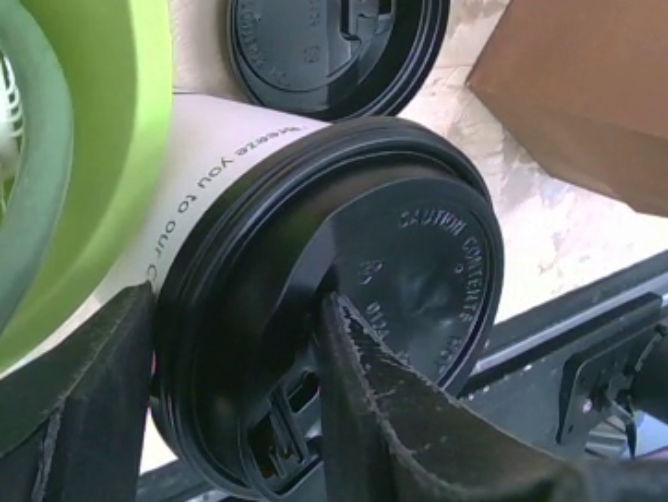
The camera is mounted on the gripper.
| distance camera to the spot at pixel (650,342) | 56 cm |
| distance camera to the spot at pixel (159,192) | 15 cm |
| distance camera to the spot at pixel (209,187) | 14 cm |
